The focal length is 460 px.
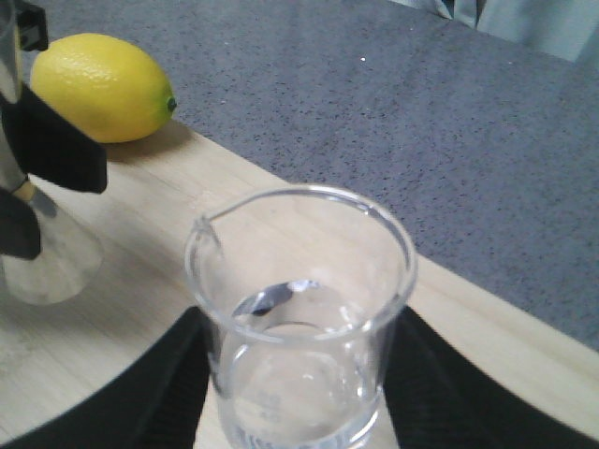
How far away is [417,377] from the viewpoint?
9.1 centimetres

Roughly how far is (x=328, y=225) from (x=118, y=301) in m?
0.15

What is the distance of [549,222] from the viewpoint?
0.31m

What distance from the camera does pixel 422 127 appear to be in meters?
0.37

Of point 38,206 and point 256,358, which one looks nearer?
point 256,358

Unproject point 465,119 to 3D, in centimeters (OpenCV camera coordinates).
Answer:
(13.6, -8.0, 38.5)

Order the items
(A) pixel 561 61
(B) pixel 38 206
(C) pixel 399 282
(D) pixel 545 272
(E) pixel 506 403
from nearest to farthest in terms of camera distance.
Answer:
(E) pixel 506 403, (C) pixel 399 282, (B) pixel 38 206, (D) pixel 545 272, (A) pixel 561 61

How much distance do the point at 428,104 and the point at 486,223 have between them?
0.443 ft

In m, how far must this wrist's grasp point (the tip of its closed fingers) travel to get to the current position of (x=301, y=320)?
0.02

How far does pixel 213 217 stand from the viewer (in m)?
0.12

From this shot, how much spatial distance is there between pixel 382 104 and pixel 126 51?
0.21 m

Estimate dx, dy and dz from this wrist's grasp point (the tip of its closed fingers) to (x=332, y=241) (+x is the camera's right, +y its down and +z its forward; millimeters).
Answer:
(8, -24, 15)

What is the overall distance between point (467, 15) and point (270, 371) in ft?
1.61

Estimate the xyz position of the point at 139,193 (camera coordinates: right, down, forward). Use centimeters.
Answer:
(-9.8, -1.3, 27.5)

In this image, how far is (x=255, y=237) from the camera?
128 mm

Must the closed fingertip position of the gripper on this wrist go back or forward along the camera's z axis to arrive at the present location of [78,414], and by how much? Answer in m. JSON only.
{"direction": "back", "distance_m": 0.047}

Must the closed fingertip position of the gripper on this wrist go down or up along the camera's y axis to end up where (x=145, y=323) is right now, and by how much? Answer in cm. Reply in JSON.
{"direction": "down", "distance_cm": 2.1}

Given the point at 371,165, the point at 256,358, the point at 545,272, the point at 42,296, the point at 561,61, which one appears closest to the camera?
the point at 256,358

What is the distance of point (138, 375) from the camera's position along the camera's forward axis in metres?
0.08

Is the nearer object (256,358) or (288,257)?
(256,358)

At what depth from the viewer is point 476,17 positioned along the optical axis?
49.2 centimetres

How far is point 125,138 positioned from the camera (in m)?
0.28

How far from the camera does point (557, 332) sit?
23.2 cm

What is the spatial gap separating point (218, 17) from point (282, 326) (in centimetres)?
41.8

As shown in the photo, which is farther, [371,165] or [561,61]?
[561,61]

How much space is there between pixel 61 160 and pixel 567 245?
292 millimetres

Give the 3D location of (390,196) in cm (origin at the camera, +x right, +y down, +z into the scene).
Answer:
(6.1, -1.2, 31.7)
